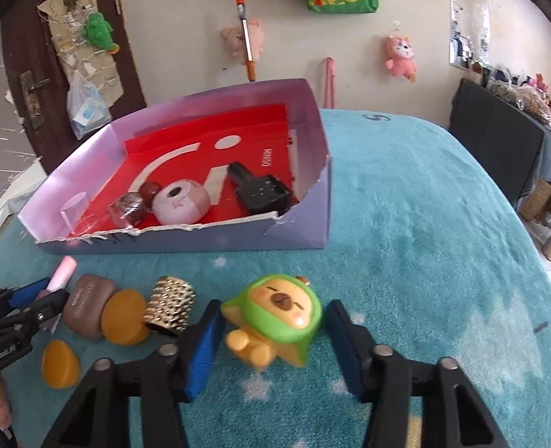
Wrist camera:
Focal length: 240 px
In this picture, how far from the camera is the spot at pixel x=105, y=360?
5.6 cm
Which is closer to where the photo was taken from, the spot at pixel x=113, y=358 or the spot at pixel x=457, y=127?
The spot at pixel x=113, y=358
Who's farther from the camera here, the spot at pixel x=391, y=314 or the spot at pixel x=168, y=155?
The spot at pixel x=168, y=155
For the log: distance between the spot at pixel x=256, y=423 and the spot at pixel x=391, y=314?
9.1 cm
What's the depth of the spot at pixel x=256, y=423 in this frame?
8.1 cm
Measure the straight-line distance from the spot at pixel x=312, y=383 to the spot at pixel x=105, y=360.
9.1 cm
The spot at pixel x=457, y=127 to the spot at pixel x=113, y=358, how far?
153.8 cm
